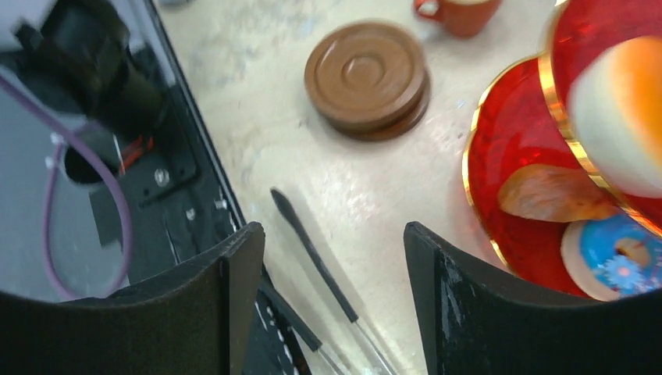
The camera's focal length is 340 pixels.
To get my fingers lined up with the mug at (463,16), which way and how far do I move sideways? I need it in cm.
right by 11.4 centimeters

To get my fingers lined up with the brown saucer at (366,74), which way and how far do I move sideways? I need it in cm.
right by 2.8 centimeters

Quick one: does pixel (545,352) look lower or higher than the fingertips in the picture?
lower

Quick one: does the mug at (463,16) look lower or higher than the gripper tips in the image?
higher

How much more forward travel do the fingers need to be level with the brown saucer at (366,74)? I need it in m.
0.193 meters

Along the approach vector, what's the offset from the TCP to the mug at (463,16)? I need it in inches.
9.0 inches

